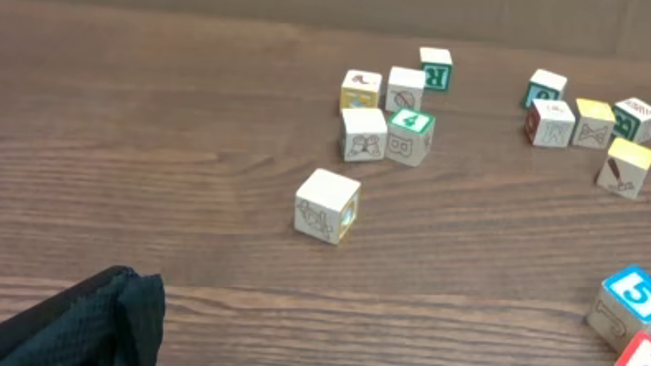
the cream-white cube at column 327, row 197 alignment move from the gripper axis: Left 4.7 centimetres, down 11.5 centimetres
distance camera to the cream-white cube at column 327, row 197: 31.9 centimetres
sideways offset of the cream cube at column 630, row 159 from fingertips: Right 16.7 centimetres
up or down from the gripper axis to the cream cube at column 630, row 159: Down
